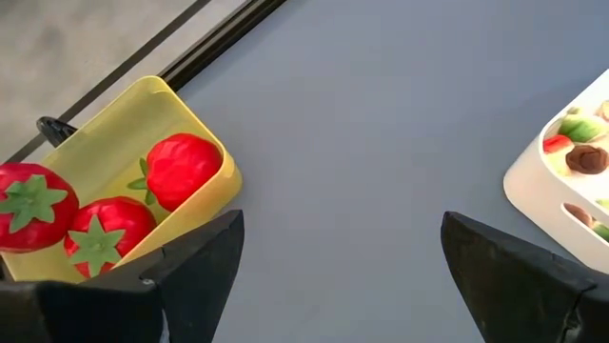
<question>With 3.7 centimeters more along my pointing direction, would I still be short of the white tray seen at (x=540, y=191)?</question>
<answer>Yes.</answer>
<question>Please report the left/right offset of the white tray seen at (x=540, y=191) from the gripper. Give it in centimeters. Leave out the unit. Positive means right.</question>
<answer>14.3</answer>
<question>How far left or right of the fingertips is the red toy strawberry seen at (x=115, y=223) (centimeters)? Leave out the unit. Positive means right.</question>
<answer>-16.5</answer>
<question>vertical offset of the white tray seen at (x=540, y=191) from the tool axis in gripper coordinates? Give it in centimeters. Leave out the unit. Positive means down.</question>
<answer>2.3</answer>
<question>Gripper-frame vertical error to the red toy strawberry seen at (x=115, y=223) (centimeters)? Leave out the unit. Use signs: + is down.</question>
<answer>6.5</answer>
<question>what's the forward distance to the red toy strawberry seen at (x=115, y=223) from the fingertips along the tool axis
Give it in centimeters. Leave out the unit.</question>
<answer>12.1</answer>
